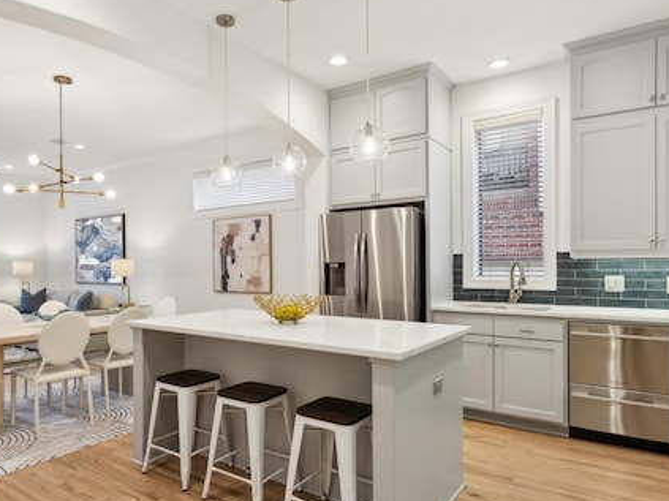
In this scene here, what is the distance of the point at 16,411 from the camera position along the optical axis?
3.82 meters

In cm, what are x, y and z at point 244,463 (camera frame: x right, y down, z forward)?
(-56, 131, 285)

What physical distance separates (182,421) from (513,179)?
3.31 metres

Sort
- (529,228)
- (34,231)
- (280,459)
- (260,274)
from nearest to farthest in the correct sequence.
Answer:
1. (280,459)
2. (529,228)
3. (260,274)
4. (34,231)

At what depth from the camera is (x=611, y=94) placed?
3.66 m

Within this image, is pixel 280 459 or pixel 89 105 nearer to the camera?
pixel 280 459

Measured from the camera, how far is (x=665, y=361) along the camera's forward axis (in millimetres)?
3254

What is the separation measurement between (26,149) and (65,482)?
199 inches

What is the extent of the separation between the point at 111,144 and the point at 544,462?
230 inches

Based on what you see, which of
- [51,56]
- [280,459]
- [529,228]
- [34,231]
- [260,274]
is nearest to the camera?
[280,459]

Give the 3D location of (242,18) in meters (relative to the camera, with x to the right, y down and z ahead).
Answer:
(-0.61, -1.51, 3.11)

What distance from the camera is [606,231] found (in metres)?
3.67

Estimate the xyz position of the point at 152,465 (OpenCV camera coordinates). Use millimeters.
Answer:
(-1150, 1355, 2869)

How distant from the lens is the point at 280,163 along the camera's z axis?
115 inches

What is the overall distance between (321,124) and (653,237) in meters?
2.66

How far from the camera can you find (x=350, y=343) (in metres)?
2.11

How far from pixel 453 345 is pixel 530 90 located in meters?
2.61

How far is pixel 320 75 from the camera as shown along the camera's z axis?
13.5 ft

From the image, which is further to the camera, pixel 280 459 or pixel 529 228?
pixel 529 228

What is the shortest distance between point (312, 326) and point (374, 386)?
0.74 m

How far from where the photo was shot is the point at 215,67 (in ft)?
10.6

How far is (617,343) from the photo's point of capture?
3.38 m
